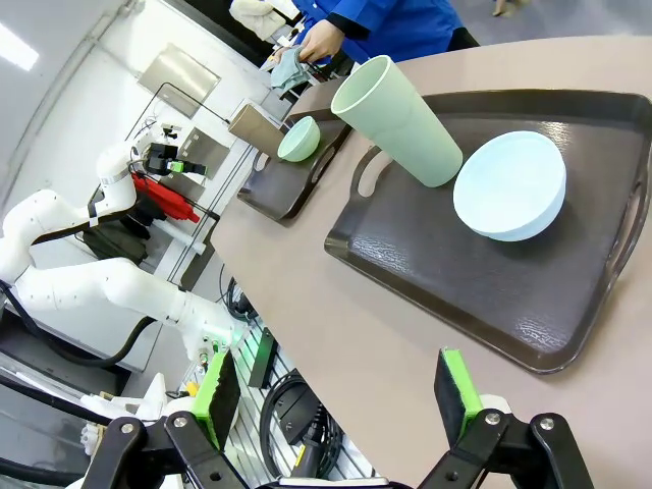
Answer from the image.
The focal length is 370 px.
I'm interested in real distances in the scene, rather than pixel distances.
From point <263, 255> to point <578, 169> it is twenty-four inches.
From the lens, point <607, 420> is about eight inches away.
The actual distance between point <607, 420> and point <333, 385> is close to twelve inches.
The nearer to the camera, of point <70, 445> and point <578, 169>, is point <578, 169>.
